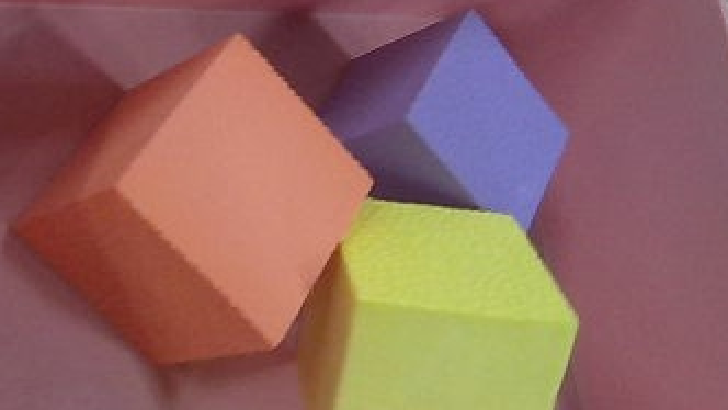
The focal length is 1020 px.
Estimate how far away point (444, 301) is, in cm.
27.2
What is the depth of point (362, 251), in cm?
28.6
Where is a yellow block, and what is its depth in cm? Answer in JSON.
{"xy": [441, 325], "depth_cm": 26.9}
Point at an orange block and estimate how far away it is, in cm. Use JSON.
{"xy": [198, 215], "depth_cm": 25.7}
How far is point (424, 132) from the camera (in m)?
0.32
